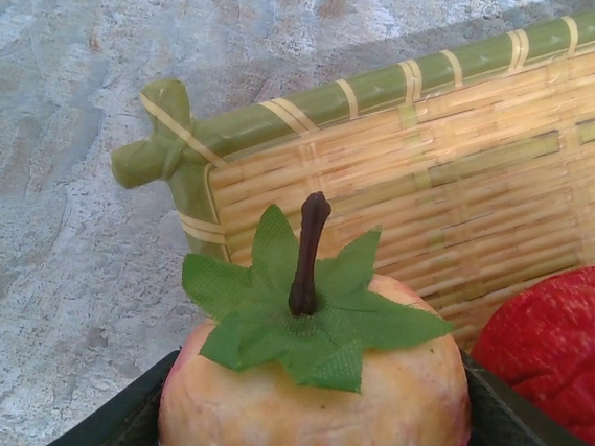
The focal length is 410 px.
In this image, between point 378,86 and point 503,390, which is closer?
point 503,390

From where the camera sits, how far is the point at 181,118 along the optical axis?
83mm

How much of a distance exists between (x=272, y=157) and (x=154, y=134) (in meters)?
0.026

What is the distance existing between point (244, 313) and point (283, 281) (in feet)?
0.034

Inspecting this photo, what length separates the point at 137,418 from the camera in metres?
0.065

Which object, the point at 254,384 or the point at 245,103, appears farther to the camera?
the point at 245,103

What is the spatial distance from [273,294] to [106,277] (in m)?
0.062

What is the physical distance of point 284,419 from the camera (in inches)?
2.37

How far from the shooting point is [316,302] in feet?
0.248

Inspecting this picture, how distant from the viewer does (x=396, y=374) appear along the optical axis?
0.212ft

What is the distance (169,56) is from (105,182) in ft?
0.126

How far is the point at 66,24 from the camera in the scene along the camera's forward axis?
110 millimetres

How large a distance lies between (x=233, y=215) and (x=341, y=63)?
0.053 m

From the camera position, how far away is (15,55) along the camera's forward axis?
11.0cm

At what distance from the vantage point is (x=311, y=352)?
6.6 cm

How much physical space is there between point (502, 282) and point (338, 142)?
6.2 cm

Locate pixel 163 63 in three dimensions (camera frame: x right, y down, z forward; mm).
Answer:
(-36, -43, 111)

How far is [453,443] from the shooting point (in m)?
0.066

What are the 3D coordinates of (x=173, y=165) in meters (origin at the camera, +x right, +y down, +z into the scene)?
(-0.025, -0.012, 0.085)

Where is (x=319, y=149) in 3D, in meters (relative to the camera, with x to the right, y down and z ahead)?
(0.005, -0.017, 0.099)

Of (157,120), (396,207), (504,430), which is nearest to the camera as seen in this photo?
(504,430)

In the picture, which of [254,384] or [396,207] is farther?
[396,207]

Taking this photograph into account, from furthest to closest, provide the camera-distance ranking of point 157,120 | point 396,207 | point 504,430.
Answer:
point 396,207 → point 157,120 → point 504,430
